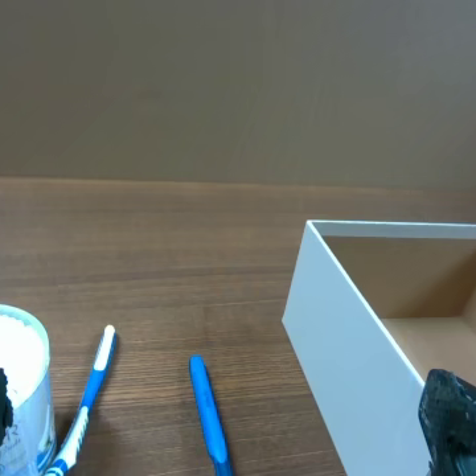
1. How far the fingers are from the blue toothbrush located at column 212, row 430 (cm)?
18.9
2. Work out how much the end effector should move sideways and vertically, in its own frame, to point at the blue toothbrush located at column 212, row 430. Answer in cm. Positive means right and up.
[-0.3, -15.0]
